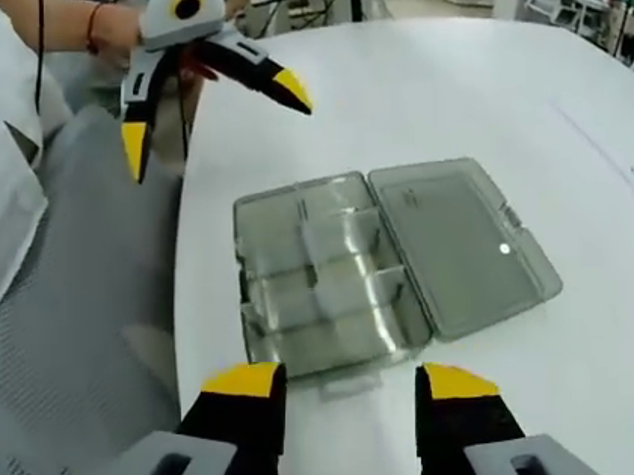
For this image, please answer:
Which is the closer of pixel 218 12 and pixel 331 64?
pixel 218 12

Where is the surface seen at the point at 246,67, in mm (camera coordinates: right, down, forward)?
(-64, -145, 242)

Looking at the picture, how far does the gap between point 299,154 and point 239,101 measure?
0.194 m

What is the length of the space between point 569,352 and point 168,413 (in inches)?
12.82

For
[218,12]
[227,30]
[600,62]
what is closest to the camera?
[218,12]

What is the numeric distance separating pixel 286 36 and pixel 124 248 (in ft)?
2.095

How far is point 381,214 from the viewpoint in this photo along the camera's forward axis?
242 mm

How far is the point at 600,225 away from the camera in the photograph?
242mm

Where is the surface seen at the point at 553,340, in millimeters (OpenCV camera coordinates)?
(184, 85, 193)

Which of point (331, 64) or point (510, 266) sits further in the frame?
point (331, 64)

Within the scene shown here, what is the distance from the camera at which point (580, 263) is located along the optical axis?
0.738 feet

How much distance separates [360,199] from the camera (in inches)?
10.73

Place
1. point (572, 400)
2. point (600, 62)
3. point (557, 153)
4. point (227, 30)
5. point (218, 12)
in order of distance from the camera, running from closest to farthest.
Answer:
point (572, 400) → point (218, 12) → point (227, 30) → point (557, 153) → point (600, 62)

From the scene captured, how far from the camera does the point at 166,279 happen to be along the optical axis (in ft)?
0.985

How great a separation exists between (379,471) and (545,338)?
16.1cm

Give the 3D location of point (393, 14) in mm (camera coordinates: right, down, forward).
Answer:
(822, -2605, 2986)

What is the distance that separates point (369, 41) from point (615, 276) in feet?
2.039

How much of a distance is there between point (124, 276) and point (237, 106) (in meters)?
0.322

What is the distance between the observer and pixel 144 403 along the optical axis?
0.202 meters

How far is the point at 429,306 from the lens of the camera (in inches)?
7.54

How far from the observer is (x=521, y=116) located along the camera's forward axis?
36.6cm

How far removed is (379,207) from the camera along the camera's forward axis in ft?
0.808

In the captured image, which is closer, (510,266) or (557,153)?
(510,266)
